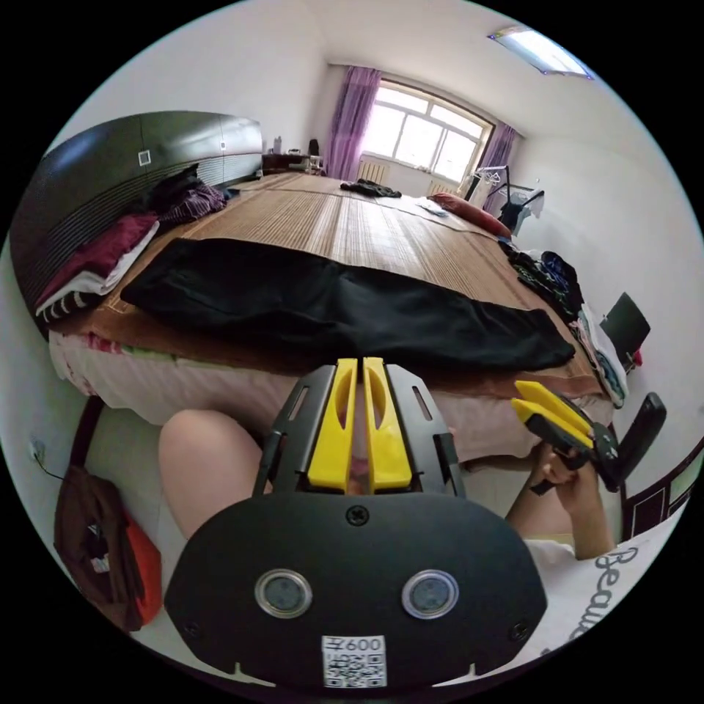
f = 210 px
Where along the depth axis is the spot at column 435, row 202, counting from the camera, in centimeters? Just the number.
221.6
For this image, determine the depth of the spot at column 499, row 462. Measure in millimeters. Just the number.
926
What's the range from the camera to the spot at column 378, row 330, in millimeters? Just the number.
512
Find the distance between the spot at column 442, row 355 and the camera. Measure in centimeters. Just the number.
50.5
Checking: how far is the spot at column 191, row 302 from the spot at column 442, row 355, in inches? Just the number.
25.5
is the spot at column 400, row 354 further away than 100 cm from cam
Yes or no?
no
